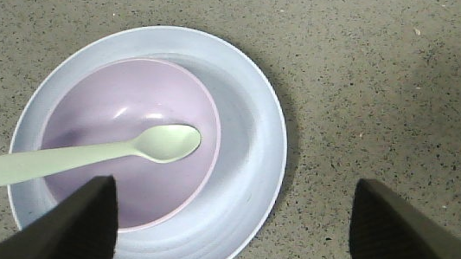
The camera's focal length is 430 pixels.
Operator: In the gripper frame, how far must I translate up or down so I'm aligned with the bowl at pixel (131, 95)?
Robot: 57 mm down.
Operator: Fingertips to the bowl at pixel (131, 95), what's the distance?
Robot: Approximately 264 mm.
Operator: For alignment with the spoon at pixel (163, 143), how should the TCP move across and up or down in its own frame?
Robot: 58 mm to the left, then 86 mm down.
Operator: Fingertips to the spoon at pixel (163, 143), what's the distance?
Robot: Approximately 235 mm.
